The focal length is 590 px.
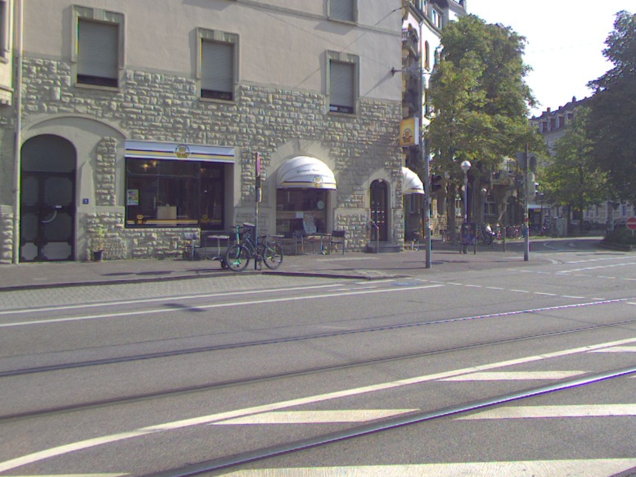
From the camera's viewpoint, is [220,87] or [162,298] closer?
[162,298]

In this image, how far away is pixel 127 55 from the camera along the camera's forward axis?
59.9 ft

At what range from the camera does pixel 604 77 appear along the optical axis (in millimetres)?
34222

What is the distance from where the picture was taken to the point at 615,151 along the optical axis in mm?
34408

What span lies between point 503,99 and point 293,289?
3015 centimetres

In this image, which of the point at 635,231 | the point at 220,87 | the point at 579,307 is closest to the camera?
the point at 579,307

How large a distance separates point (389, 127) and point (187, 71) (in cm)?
837

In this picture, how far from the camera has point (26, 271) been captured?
47.7 feet

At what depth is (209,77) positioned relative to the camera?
19.8m

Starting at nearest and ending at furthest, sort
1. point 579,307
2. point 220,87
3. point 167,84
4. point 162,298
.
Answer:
point 579,307, point 162,298, point 167,84, point 220,87

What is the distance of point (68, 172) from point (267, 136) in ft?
21.6

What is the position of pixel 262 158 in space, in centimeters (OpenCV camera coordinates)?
(-193, -271, 2069)

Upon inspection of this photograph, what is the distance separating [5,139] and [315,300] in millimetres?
11280

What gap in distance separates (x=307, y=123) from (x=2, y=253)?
1062cm

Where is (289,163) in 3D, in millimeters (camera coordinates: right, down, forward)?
(-1008, -2532, 20504)

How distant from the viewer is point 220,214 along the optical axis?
20.9 m

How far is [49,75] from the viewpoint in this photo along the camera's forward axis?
17209mm

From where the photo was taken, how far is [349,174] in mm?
22489

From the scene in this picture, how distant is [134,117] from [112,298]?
8.41 metres

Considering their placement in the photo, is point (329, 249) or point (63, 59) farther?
point (329, 249)

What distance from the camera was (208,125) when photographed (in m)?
19.6

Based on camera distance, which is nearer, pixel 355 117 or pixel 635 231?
pixel 355 117

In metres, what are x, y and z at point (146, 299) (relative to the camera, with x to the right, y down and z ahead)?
(-3.27, 1.10, 11.49)
